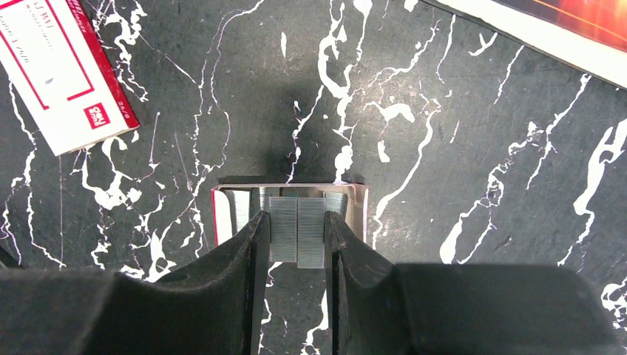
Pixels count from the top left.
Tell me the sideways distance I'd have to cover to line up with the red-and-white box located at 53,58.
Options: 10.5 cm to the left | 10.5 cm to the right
10.5 cm to the left
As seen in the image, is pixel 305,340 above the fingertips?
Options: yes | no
no
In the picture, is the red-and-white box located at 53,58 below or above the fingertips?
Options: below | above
above
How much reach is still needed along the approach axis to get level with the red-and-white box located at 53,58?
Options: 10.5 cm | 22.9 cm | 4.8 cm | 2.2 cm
4.8 cm
